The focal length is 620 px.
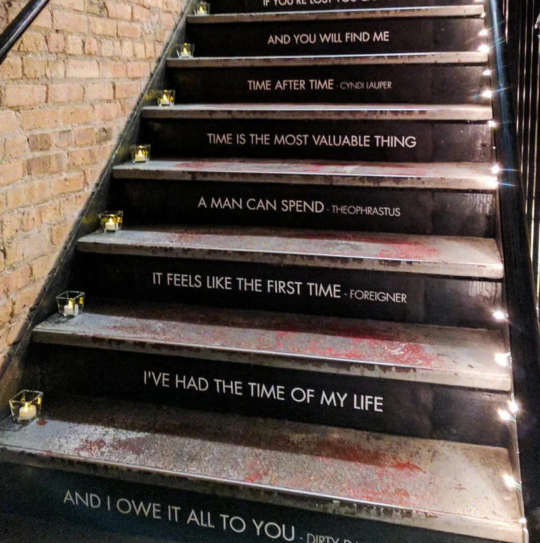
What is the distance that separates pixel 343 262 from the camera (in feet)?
6.03

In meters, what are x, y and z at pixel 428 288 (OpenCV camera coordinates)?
(0.47, 0.05, 1.81)

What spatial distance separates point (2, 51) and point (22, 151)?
0.30 meters

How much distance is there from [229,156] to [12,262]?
1.01 metres

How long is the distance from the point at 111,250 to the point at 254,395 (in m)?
0.70

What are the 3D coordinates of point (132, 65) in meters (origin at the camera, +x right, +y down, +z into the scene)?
(-0.54, -0.82, 2.42)

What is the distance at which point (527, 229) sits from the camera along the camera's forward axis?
130 cm

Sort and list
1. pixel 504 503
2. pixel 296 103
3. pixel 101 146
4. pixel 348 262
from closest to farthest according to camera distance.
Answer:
pixel 504 503 < pixel 348 262 < pixel 101 146 < pixel 296 103

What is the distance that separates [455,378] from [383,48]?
166 cm

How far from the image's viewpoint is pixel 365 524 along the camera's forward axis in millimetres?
1399

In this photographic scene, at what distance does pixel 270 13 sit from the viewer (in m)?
2.74

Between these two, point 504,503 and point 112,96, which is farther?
point 112,96

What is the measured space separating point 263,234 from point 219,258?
23 centimetres

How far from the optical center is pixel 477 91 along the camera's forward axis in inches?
92.8

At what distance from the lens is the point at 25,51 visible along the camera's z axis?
175cm

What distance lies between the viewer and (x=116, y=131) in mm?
2303

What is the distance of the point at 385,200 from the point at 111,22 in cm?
119

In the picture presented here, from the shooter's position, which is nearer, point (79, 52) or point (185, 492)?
point (185, 492)

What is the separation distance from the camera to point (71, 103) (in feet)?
6.52

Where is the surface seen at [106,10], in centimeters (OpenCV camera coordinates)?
(-59, -94, 220)

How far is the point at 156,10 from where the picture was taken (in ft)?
8.63

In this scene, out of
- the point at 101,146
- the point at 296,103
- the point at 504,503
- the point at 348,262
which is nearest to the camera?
the point at 504,503

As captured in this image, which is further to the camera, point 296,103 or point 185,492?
point 296,103
